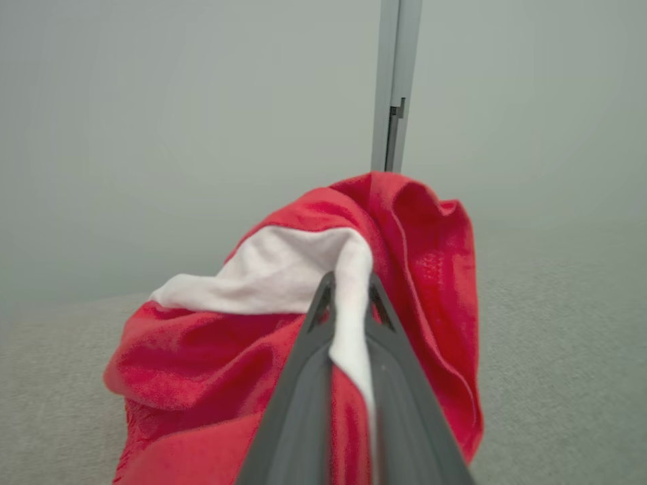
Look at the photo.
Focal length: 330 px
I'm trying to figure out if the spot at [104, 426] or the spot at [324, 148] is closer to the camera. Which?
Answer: The spot at [104, 426]
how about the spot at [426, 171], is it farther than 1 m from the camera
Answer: No
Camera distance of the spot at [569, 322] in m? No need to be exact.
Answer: 0.28 m
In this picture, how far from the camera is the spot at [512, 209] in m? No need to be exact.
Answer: 0.75 m
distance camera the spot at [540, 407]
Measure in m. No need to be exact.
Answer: 0.21 m
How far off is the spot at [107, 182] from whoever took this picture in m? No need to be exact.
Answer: 0.52 m
